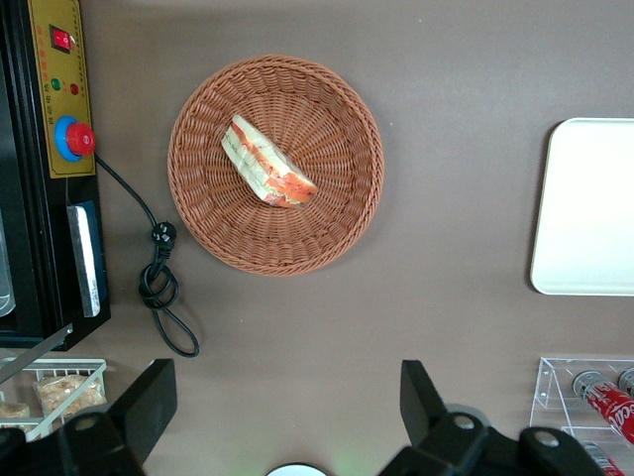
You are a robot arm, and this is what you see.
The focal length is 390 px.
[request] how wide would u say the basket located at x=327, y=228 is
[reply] ~29 centimetres
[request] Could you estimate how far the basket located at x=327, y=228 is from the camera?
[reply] ~57 centimetres
